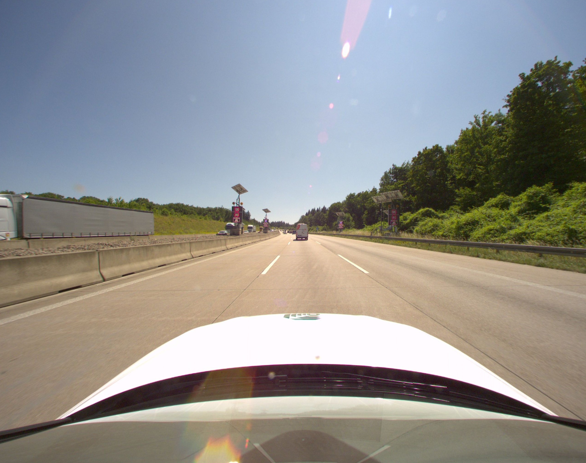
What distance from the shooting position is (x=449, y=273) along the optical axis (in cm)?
742

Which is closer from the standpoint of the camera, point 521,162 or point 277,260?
point 277,260

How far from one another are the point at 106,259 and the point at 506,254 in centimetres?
1637

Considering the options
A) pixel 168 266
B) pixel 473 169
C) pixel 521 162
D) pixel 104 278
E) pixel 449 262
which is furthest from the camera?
pixel 473 169

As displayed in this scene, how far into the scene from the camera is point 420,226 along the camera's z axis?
25.5m

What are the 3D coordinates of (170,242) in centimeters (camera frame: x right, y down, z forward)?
(-732, 64, 1351)

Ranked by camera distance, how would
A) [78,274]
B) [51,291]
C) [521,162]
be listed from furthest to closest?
[521,162] → [78,274] → [51,291]

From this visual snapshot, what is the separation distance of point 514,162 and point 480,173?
10.6 metres

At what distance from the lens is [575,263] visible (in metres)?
7.63

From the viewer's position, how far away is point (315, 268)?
9.05 meters

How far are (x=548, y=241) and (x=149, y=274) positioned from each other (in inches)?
764

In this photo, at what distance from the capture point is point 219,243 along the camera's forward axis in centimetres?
1788

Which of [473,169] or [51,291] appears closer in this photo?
[51,291]

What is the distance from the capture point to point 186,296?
217 inches

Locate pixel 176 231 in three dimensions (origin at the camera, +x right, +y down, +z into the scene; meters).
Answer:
(-30.24, -0.07, 58.70)

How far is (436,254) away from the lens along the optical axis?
1275 centimetres

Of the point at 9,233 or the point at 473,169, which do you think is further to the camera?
the point at 473,169

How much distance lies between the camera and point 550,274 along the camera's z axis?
6.80 m

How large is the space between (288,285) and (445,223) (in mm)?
22065

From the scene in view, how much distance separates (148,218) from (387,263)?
29.0 m

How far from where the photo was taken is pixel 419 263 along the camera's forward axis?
9.56 metres

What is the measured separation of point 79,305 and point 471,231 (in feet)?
75.5

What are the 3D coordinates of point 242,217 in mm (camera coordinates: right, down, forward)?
(-6441, -1772, 28705)
